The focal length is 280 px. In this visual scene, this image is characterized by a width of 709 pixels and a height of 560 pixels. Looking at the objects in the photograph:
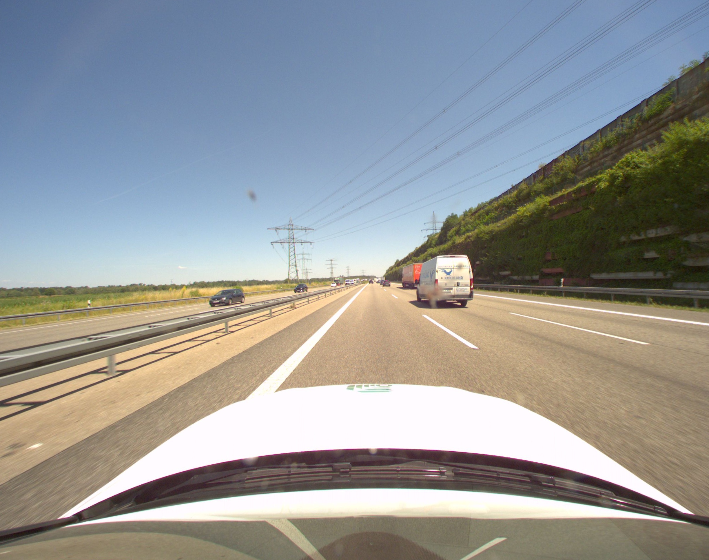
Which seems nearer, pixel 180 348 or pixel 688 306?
pixel 180 348

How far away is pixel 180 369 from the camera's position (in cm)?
518

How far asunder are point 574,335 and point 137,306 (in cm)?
3347

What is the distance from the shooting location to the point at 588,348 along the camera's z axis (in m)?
5.66

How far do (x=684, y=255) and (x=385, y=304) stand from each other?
1607 cm

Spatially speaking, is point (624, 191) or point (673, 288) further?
point (624, 191)

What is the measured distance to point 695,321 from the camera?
8408 mm

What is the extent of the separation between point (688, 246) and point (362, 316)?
1772 cm

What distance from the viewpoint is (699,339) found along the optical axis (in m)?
6.06

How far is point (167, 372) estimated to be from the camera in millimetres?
5151

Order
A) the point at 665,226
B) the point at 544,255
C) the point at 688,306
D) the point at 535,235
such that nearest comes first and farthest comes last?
1. the point at 688,306
2. the point at 665,226
3. the point at 544,255
4. the point at 535,235

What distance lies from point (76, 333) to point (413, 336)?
14.5 m

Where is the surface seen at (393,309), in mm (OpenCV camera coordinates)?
(2065, 1520, 14446)

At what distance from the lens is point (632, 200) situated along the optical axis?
57.4ft

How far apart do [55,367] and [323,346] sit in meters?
4.23

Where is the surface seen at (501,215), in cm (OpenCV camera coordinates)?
(2581, -1120, 4806)

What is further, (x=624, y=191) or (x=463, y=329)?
(x=624, y=191)

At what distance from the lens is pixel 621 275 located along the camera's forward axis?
17.8 m

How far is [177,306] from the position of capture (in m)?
32.7

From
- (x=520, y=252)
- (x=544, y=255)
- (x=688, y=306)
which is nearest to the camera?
(x=688, y=306)

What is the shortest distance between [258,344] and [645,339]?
925 cm

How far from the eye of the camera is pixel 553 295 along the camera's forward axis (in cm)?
1993

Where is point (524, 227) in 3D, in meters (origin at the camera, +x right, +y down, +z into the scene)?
(19.07, -5.75, 30.52)
